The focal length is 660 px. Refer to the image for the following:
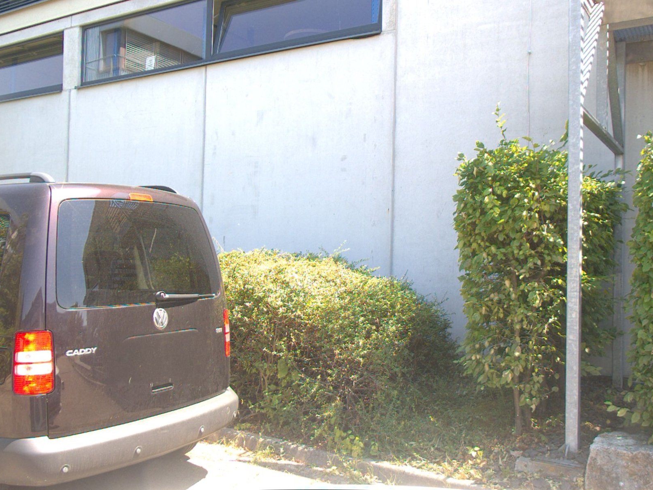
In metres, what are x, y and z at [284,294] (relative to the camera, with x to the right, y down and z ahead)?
(-0.33, 0.37, 5.13)

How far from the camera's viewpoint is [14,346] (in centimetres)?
315

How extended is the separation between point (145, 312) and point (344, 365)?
187 cm

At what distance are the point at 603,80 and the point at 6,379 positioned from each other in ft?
15.2

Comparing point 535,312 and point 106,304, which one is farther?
point 535,312

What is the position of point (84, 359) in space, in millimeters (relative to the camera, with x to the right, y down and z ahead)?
(-1253, 567, 3384)

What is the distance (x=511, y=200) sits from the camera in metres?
4.48

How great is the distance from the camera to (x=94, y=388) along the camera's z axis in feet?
11.2

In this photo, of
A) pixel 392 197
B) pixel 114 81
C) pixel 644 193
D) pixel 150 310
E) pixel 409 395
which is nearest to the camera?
pixel 150 310

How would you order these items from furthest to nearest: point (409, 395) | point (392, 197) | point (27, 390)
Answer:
point (392, 197) → point (409, 395) → point (27, 390)

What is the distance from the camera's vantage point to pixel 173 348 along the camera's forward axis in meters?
3.80

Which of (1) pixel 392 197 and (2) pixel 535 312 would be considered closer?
(2) pixel 535 312

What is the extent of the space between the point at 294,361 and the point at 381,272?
6.25 ft

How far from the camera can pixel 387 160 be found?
746 centimetres

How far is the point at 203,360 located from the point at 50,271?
120 cm

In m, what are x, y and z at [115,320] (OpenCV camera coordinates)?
(-1.15, 0.39, 3.57)

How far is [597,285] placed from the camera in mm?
4790

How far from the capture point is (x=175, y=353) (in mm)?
3791

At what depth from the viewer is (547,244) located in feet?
14.8

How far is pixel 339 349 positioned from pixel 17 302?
8.02 feet

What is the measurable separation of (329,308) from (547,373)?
173 centimetres

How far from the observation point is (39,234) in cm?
333

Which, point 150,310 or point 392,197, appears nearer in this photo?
point 150,310
